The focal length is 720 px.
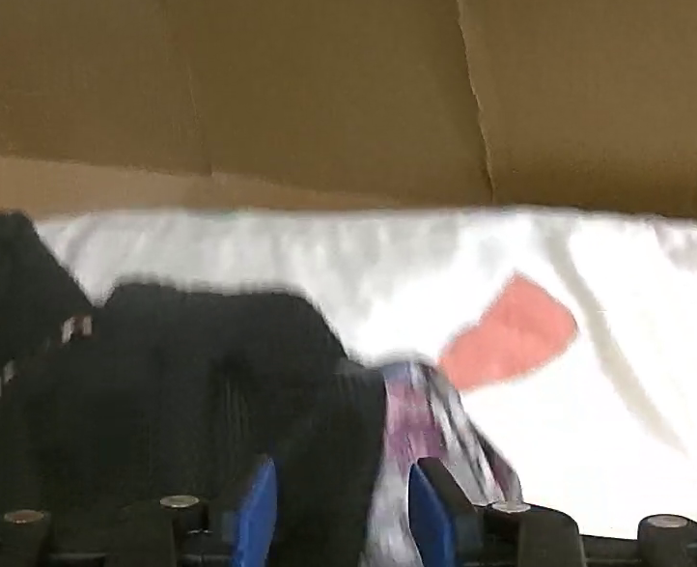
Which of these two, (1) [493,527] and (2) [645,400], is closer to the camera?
(1) [493,527]

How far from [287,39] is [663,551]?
1.281ft

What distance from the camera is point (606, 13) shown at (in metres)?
0.300

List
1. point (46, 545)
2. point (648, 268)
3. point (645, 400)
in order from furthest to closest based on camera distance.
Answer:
point (648, 268) > point (645, 400) > point (46, 545)

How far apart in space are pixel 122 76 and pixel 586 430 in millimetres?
407

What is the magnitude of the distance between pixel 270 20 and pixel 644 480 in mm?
327

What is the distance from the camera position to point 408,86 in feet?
1.304

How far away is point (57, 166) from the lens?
58.5 centimetres

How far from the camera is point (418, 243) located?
38.6cm

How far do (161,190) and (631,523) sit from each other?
1.322 feet

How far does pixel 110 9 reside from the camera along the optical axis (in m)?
0.462

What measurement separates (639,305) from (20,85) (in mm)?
518

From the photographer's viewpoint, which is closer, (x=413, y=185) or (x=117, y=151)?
(x=413, y=185)

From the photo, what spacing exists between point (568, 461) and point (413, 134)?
0.224 m

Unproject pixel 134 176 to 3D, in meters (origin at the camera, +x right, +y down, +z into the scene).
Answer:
(-0.169, -0.085, 0.543)

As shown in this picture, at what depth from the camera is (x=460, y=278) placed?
0.358 m

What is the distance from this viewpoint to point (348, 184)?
46.5 cm

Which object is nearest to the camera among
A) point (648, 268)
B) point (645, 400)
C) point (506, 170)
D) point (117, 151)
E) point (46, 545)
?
point (46, 545)

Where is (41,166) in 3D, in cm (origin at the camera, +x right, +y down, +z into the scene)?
(-27.6, -10.6, 59.5)

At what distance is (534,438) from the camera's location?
279 mm

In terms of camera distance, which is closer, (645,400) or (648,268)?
(645,400)

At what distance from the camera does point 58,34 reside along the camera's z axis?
499mm

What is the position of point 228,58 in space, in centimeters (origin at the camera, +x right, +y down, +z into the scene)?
(-7.8, -14.6, 44.5)
